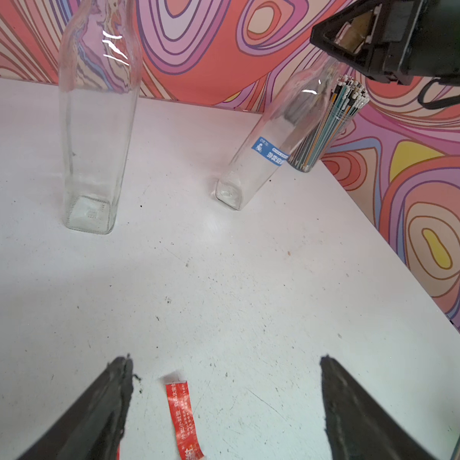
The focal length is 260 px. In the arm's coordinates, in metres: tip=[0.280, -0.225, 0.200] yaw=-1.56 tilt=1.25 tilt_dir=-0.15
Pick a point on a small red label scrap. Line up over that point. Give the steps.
Small red label scrap: at (178, 391)
Where the gripper would land: (128, 431)
Error right in the picture ≈ 0.040 m
Error up in the picture ≈ 0.030 m
Picture right, in the arm's axes = (cos(yaw), sin(yaw)) = (cos(-1.56), sin(-1.56)) = (0.011, -1.000)
Picture up, in the arm's axes = (-sin(yaw), cos(yaw)) = (1.000, 0.011)
Move = error right * picture right + error up * picture up = 0.040 * (0.011, -1.000) + 0.030 * (1.000, 0.011) = (0.030, -0.040) m
Goal = tip + move = (0.280, -0.225) + (0.030, -0.040) = (0.310, -0.265) m
Distance to move = sqrt(0.030^2 + (-0.040)^2) = 0.050 m
Already lined up (within 0.02 m)? 0.050 >= 0.02, so no
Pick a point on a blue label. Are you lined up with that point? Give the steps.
Blue label: at (267, 150)
Where the gripper would land: (128, 431)
Error right in the picture ≈ 0.104 m
Error up in the picture ≈ 0.295 m
Picture right, in the arm's axes = (cos(yaw), sin(yaw)) = (cos(-1.56), sin(-1.56)) = (0.011, -1.000)
Picture up, in the arm's axes = (-sin(yaw), cos(yaw)) = (1.000, 0.011)
Move = error right * picture right + error up * picture up = 0.104 * (0.011, -1.000) + 0.295 * (1.000, 0.011) = (0.296, -0.101) m
Goal = tip + move = (0.280, -0.225) + (0.296, -0.101) = (0.576, -0.326) m
Distance to move = sqrt(0.296^2 + (-0.101)^2) = 0.313 m
Lined up (within 0.02 m)? 0.313 >= 0.02, so no
